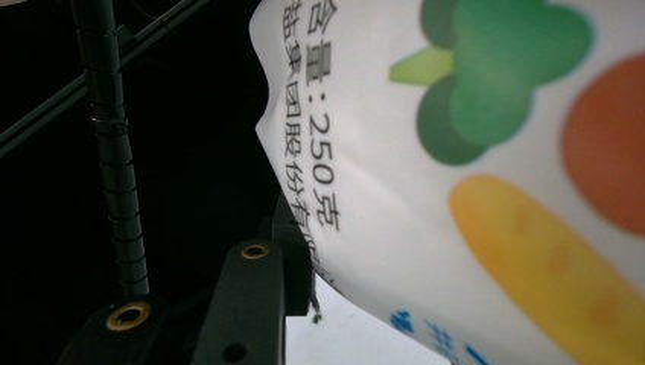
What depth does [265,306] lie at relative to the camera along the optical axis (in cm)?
6.6

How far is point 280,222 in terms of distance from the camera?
0.093 meters

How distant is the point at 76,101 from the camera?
87.4 centimetres

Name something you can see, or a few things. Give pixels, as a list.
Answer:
- pouch [487, 175]

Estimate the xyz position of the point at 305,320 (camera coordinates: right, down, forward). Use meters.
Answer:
(-0.013, 0.107, 0.256)

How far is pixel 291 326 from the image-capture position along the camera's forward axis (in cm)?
26.1

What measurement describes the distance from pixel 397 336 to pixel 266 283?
155 millimetres

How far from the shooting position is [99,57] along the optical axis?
0.556ft

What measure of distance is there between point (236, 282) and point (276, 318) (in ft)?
0.045

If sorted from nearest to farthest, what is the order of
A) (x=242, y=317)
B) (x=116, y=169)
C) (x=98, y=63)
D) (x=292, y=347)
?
(x=242, y=317), (x=98, y=63), (x=116, y=169), (x=292, y=347)

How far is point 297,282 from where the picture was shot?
8.8 cm

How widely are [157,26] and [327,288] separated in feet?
3.051

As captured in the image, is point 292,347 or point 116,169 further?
point 292,347

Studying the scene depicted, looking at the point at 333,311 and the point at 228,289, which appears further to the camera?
the point at 333,311

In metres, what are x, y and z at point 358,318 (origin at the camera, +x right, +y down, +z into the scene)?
(0.025, 0.093, 0.226)

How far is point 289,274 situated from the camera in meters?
0.088

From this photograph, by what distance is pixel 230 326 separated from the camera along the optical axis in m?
0.060
